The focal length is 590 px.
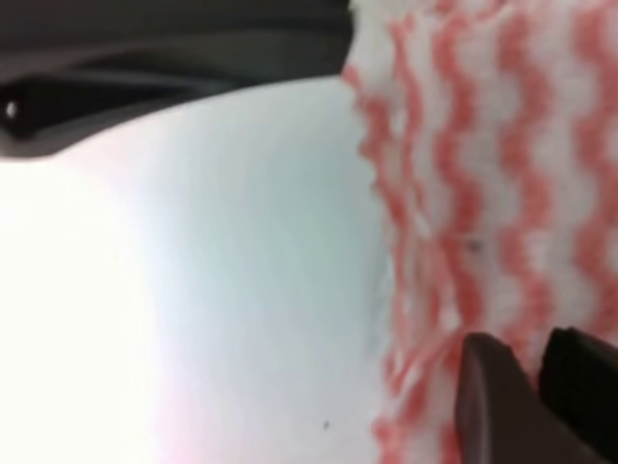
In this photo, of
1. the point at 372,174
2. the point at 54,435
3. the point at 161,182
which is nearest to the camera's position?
the point at 372,174

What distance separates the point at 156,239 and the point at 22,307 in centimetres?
6.2

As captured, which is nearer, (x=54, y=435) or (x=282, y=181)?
(x=282, y=181)

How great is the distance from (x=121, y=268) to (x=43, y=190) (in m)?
0.038

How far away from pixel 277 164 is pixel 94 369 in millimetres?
94

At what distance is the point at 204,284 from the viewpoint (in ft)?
0.557

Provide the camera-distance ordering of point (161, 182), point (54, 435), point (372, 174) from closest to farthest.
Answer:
point (372, 174) < point (161, 182) < point (54, 435)

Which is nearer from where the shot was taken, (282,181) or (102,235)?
(282,181)

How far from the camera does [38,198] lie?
0.194 m

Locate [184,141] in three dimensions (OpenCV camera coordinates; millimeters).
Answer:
(-32, -31, 168)

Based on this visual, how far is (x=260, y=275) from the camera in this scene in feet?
0.530

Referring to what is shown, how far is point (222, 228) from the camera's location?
0.165 meters

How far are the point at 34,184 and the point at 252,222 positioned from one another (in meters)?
0.082

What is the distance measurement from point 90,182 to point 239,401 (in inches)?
3.23

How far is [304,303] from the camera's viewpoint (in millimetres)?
157

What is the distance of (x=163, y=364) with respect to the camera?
18.0cm

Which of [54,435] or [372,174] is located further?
[54,435]

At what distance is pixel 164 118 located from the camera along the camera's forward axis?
0.170m

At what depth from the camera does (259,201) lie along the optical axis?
160 mm

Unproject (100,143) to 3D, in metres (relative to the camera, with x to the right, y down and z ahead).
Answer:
(-0.060, -0.032, 0.181)

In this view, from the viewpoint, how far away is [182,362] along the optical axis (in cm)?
17.7

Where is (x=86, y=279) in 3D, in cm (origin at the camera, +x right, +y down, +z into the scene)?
(-6.8, 1.0, 18.9)

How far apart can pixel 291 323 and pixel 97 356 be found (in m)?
0.072
